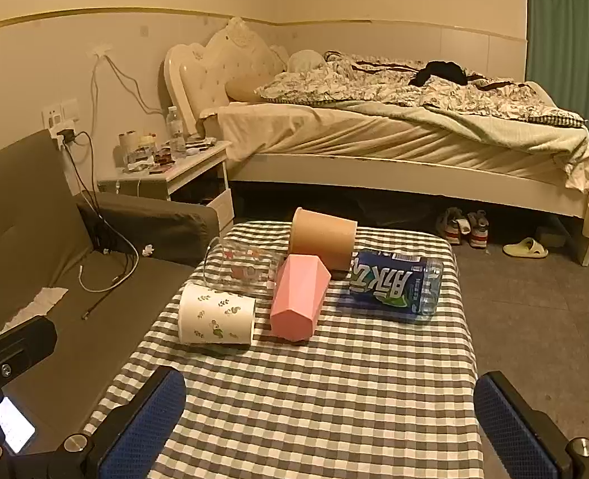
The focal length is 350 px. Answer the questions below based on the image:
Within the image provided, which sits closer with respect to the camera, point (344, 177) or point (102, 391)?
point (102, 391)

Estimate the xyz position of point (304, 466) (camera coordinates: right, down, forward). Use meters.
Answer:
(0.005, 0.192, 0.251)

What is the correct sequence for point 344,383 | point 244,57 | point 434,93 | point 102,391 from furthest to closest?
point 244,57 > point 434,93 > point 102,391 > point 344,383

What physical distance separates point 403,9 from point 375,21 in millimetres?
251

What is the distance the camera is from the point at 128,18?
1183mm

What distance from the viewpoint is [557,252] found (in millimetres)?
1379

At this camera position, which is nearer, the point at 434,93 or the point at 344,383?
the point at 344,383

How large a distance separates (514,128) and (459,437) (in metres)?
1.347

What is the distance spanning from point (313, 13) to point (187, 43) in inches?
54.36

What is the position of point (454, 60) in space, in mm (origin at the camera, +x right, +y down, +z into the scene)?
(1221, -1466, 2291)

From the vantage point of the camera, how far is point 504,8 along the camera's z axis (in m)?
1.920

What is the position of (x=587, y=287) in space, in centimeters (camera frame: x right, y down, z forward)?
(129.9, 18.6, 112.6)

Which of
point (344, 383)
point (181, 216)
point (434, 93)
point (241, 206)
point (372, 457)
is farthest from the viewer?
point (241, 206)

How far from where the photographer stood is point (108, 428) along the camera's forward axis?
0.072 meters

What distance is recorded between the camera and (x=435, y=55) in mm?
2324

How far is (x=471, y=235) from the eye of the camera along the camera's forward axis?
57.21 inches

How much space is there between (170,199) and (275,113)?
2.077 feet

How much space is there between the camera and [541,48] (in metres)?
1.977

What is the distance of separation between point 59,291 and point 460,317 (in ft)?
3.308

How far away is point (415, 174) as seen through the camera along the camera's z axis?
54.44 inches

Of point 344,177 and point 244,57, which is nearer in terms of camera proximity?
point 344,177

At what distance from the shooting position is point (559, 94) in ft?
6.867

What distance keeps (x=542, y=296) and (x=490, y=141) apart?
0.667 meters
